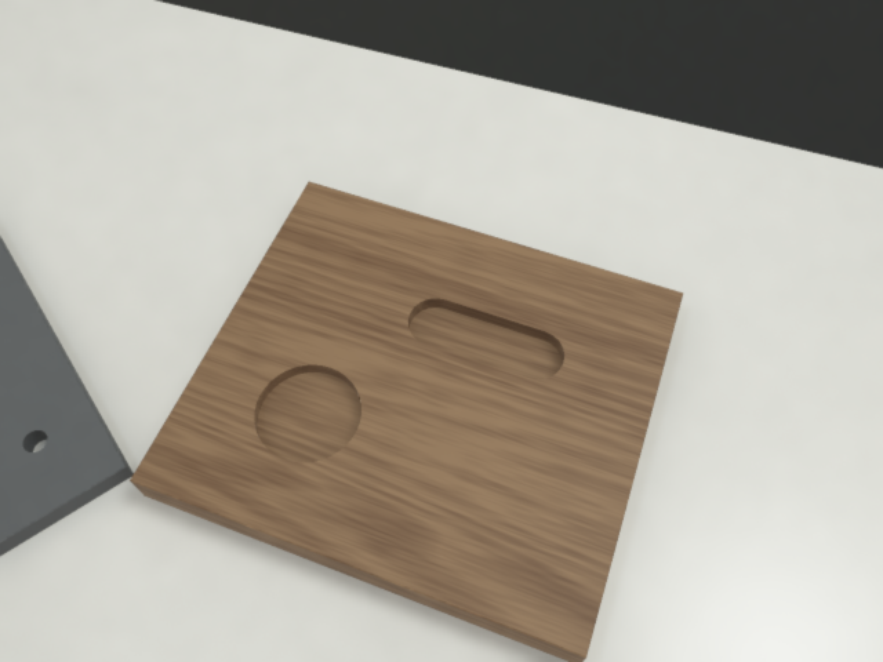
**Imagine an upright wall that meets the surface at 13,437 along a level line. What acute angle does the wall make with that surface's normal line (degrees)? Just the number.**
0

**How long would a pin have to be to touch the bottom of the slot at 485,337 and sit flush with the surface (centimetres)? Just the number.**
0.8

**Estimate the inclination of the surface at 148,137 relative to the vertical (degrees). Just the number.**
90

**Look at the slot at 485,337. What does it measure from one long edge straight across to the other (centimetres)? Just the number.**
2.4

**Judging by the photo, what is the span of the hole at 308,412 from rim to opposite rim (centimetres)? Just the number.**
4.4

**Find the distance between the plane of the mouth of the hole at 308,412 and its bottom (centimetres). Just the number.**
0.7

